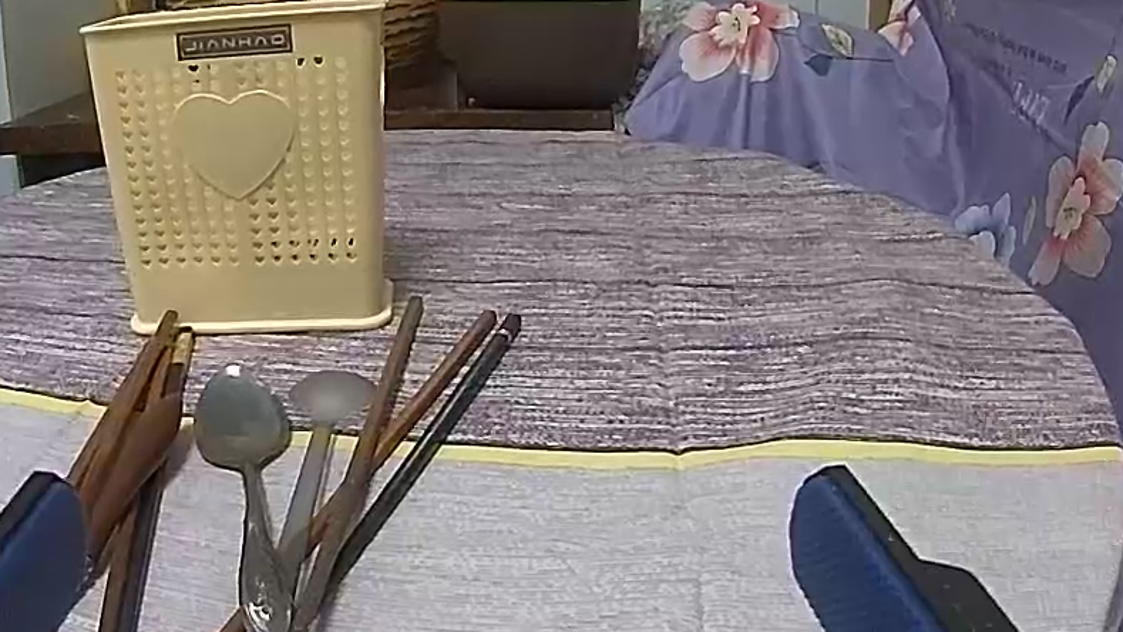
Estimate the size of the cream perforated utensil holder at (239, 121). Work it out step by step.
Physical span: about 13.2 cm
Opposite edges: (109, 171), (382, 162)
Span in the image = sqrt((382 - 109)^2 + (171 - 162)^2) = 273 px
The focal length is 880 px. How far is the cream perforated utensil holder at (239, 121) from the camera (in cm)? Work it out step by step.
Distance from the camera = focal length * physical span / span in the image = 880 * 13.2 / 273 = 42.5 cm
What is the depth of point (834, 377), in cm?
34.3
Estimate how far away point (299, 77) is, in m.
0.384
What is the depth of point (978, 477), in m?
0.266
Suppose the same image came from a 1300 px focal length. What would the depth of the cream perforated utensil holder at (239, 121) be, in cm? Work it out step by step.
Distance from the camera = focal length * physical span / span in the image = 1300 * 13.2 / 273 = 62.9 cm
